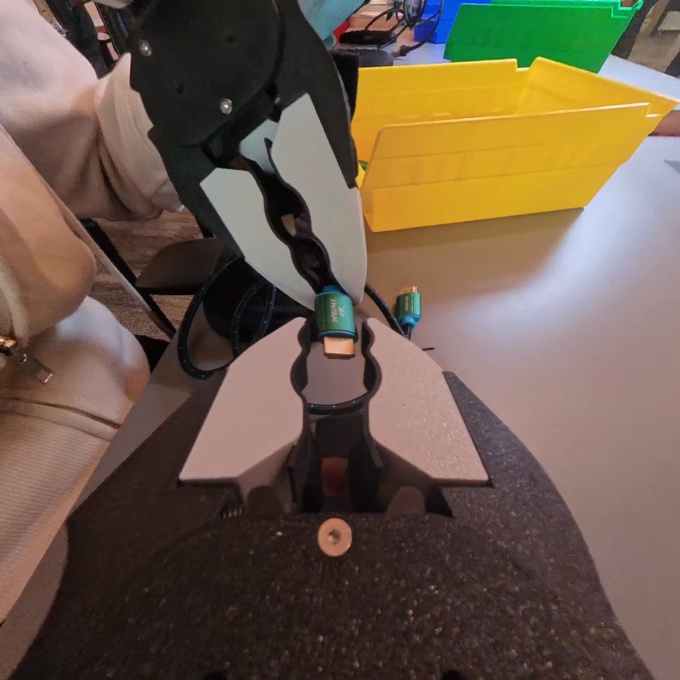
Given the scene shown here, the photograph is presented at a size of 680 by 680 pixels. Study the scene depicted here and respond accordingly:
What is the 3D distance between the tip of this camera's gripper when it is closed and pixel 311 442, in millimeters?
77

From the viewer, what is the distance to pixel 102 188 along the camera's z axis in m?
0.283

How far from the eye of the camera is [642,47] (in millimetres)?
3872

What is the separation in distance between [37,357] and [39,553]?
0.113 m

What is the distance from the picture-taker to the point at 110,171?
274 mm

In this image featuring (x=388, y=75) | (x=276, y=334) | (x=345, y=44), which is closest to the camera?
(x=276, y=334)

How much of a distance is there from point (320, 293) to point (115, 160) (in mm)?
274

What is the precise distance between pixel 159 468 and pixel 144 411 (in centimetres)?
15.6

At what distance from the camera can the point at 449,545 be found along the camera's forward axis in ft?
0.161

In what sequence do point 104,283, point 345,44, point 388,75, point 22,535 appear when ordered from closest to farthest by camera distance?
point 22,535 < point 388,75 < point 345,44 < point 104,283

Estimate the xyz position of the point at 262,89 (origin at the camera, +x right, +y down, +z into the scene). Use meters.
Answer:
(-0.032, -0.105, 0.119)

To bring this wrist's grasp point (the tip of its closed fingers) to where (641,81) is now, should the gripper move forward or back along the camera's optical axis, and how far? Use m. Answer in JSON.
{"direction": "forward", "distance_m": 0.428}

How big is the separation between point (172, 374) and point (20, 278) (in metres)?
0.094

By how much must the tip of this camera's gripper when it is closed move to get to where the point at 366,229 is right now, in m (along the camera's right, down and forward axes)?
(0.031, -0.115, 0.174)

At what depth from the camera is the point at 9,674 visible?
0.119 m

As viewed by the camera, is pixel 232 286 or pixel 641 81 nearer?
pixel 232 286

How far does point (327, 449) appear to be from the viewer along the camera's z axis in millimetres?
171

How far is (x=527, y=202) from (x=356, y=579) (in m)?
0.389

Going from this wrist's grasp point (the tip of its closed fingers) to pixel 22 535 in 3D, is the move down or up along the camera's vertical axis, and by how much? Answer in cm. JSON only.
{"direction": "down", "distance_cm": 11.5}

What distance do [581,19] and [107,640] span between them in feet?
2.724

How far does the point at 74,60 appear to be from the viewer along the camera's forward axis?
0.253 meters

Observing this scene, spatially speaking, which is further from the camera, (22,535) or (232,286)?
(232,286)

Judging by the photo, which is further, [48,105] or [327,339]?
[48,105]

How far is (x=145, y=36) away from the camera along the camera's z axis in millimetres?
120

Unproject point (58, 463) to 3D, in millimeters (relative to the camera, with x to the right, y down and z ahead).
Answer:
(-167, 73, 169)

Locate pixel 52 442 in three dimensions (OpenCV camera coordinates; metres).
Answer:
(-0.169, 0.060, 0.168)

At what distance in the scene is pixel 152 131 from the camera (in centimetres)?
13.8
